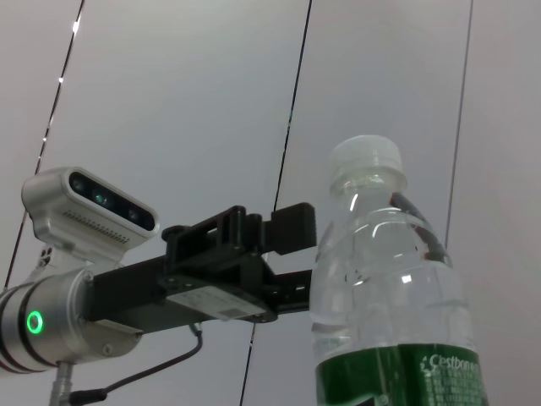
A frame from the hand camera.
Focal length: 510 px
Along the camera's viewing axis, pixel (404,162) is 686mm out.
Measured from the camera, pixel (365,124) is 775mm away.
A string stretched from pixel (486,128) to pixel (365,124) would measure 214mm.
